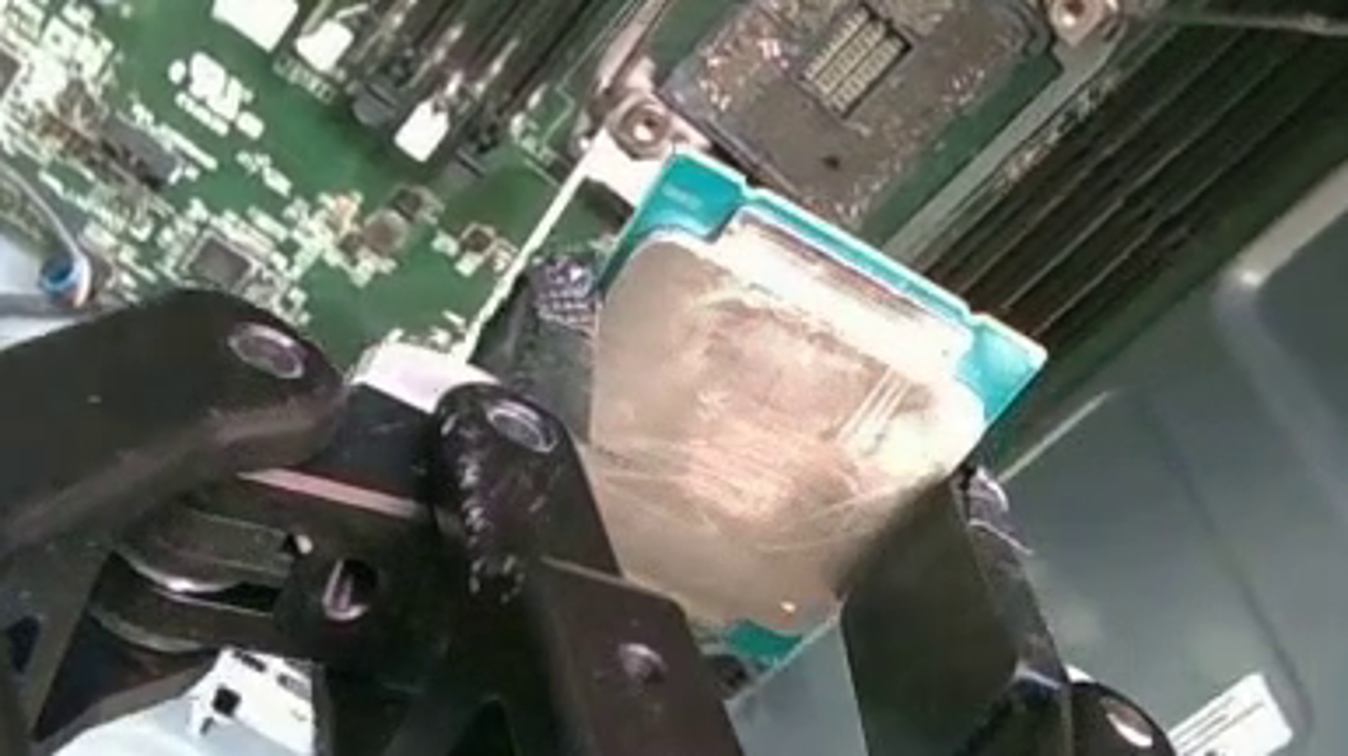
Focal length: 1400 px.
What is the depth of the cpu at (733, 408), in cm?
15.1
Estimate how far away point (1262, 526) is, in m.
0.248
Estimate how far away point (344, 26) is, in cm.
25.4
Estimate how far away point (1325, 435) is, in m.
0.250
